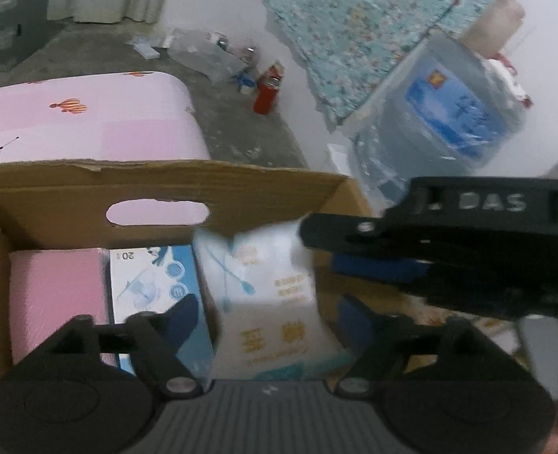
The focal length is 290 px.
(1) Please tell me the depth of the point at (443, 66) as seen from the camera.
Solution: Looks like 0.407 m.
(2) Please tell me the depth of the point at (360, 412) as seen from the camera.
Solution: Looks like 0.050 m.
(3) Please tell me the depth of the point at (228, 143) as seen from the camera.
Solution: Looks like 1.114 m.
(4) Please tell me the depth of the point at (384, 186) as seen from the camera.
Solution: Looks like 0.577 m.
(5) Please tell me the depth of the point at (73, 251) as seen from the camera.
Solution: Looks like 0.186 m.
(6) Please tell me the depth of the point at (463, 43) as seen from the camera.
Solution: Looks like 0.372 m.
